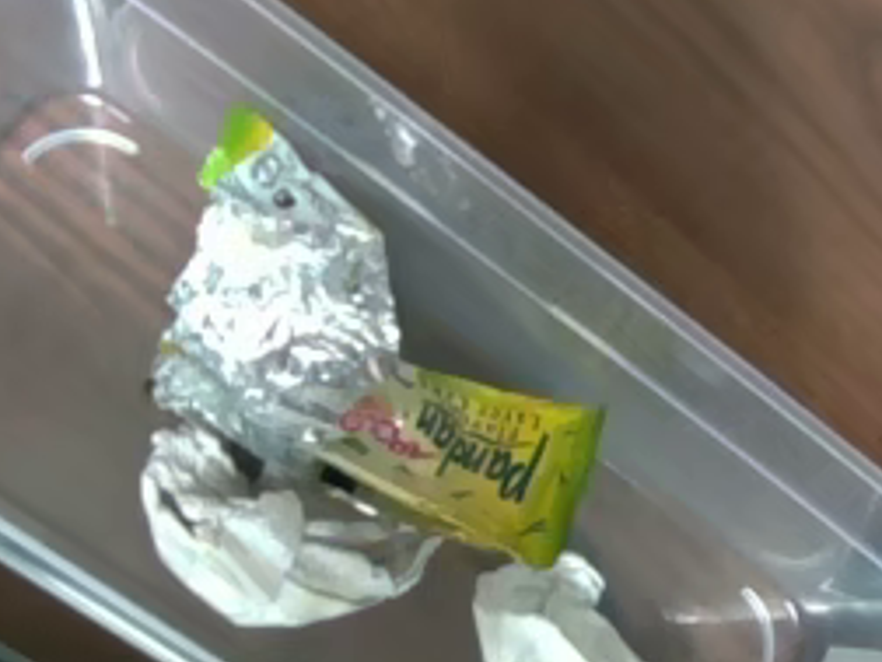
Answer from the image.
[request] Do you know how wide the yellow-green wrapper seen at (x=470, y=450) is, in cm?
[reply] 6.9
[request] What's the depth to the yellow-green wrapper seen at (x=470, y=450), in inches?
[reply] 12.7
